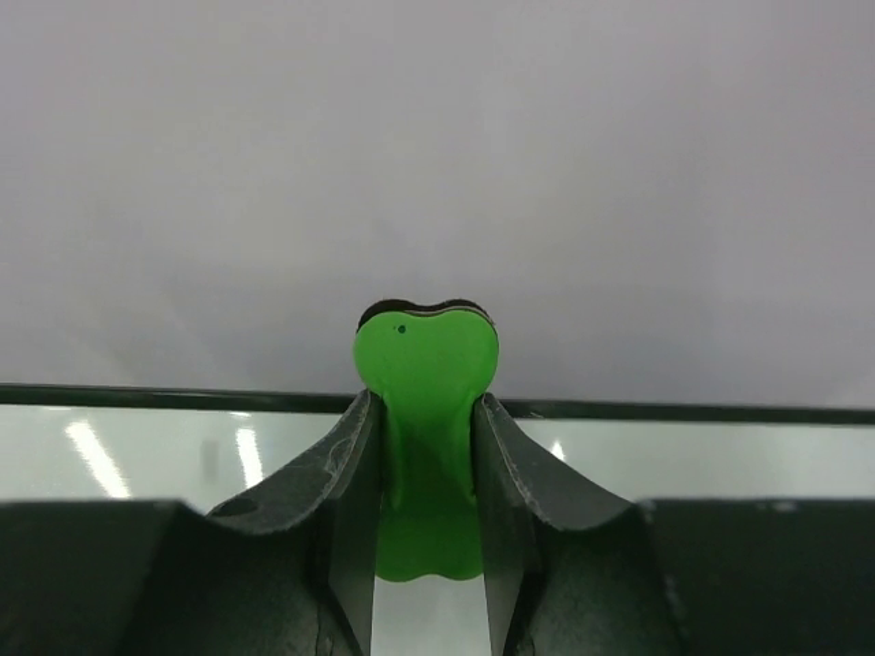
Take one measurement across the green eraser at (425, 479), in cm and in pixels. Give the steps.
Actual size ≈ 7.0 cm
Edges: (425, 306), (425, 574)
Size in the image = 574 - 306 = 268 px
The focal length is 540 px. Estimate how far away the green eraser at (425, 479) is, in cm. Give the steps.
Depth = focal length × actual size / size in the image = 540 × 7.0 / 268 = 14.1 cm
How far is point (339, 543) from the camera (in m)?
0.07
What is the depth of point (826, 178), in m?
0.19
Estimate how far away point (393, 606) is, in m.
0.18
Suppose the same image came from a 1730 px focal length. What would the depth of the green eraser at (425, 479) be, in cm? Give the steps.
Depth = focal length × actual size / size in the image = 1730 × 7.0 / 268 = 45.2 cm
